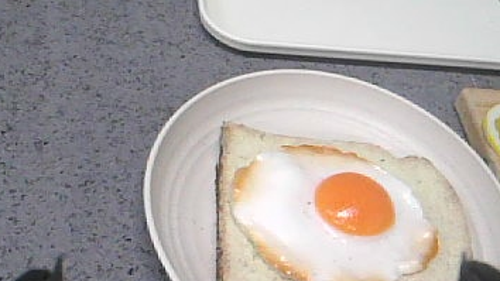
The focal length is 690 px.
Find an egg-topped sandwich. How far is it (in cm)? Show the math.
Position in the image: (334, 228)
Edge pixels: (217, 215), (467, 227)
Apparent size = √((467 − 217)² + (227 − 215)²) = 250 px
Physical size ≈ 13.4 cm
Depth = focal length × physical size ÷ apparent size = 690 × 13.4 ÷ 250 = 37.0 cm
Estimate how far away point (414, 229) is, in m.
0.35
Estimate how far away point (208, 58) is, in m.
0.44
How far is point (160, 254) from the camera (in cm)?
30.7
